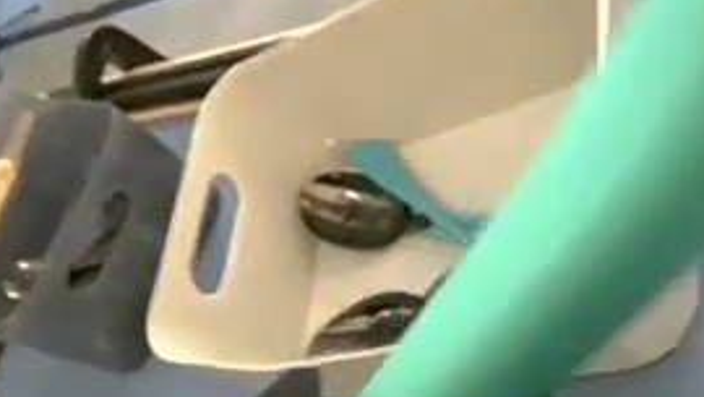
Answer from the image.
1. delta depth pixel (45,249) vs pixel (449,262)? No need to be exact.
About 27 centimetres.
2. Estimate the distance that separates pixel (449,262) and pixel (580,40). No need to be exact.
About 10 centimetres.
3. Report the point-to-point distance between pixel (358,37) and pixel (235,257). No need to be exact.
About 11 centimetres.
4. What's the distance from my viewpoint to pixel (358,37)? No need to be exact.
About 34 centimetres.
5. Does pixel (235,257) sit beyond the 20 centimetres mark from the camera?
Yes.
